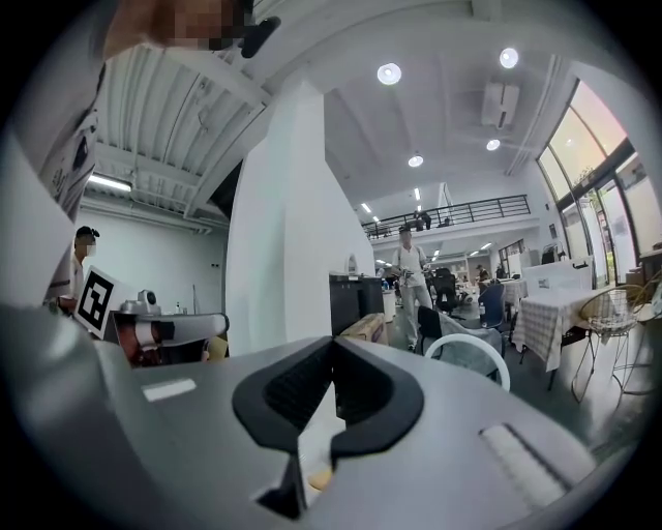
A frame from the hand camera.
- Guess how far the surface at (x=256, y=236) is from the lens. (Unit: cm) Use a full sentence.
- Seen from the camera, the surface at (x=256, y=236) lies at a depth of 55.1 cm.
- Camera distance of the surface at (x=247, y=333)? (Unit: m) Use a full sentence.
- The distance between the lens and the surface at (x=247, y=333) is 1.165 m.
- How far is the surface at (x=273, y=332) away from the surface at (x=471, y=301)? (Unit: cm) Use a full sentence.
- The estimated distance from the surface at (x=471, y=301) to the surface at (x=273, y=332) is 560.0 cm.
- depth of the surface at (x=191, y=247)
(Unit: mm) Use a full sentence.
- The camera sees the surface at (x=191, y=247) at a depth of 2857 mm.
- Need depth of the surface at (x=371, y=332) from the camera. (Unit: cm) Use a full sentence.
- Measured from the camera, the surface at (x=371, y=332) is 87.5 cm away.
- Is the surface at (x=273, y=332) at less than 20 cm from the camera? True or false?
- False
